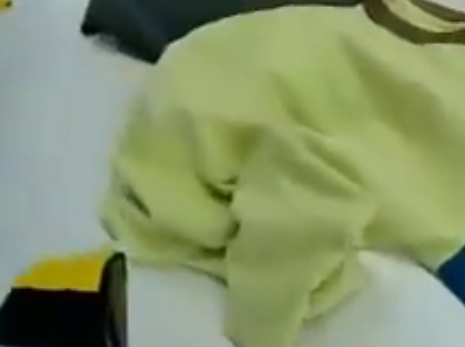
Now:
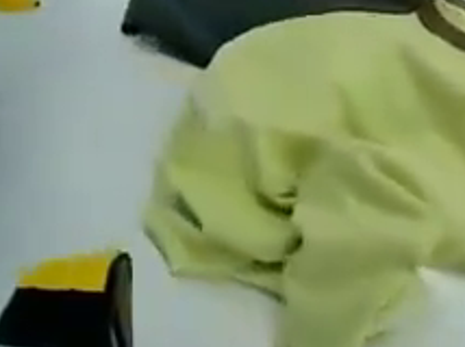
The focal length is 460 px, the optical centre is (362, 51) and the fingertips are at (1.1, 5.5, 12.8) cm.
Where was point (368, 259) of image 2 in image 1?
[303, 241]
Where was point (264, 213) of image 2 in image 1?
[208, 200]
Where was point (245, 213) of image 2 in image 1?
[192, 201]
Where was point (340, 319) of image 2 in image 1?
[277, 301]
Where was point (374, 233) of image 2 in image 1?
[309, 215]
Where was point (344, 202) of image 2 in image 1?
[281, 187]
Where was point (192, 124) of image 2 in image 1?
[142, 118]
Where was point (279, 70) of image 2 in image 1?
[226, 63]
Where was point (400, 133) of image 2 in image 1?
[344, 121]
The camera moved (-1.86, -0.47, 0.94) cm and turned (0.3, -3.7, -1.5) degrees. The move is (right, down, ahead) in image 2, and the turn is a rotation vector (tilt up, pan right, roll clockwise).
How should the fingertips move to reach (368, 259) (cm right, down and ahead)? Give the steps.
Match in image 1: (303, 241)
Lens distortion: too large to triangulate
Depth ≈ 18.8 cm
Right of the camera ≈ 0.3 cm
Down from the camera ≈ 9.2 cm
Offset = (right, down, depth) - fingertips = (0.3, 9.2, 18.8) - (1.1, 5.5, 12.8) = (-0.8, 3.7, 6.0) cm
Would the fingertips close on that exact spot? no
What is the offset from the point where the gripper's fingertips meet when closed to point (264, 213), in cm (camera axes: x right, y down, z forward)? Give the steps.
Match in image 1: (208, 200)
Lens distortion: too large to triangulate
Depth ≈ 23.0 cm
Right of the camera ≈ -5.2 cm
Down from the camera ≈ 8.6 cm
Offset = (right, down, depth) - fingertips = (-5.2, 8.6, 23.0) - (1.1, 5.5, 12.8) = (-6.3, 3.1, 10.2) cm
Would the fingertips close on that exact spot? no
